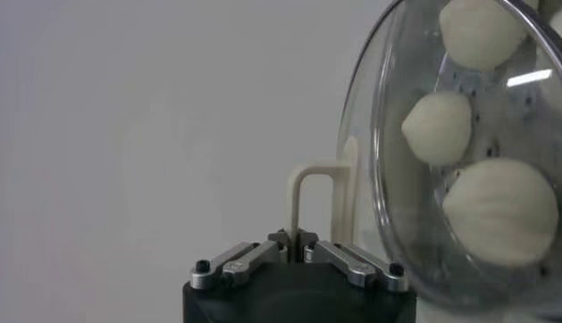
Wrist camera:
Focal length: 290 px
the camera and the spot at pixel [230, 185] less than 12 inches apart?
No.
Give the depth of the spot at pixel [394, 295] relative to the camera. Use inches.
5.6 inches.
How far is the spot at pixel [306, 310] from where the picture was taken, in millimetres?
126 millimetres.
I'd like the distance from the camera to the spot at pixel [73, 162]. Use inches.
21.1 inches.
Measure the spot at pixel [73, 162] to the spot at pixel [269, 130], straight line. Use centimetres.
36.5 centimetres.
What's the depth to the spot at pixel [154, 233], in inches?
21.5 inches.
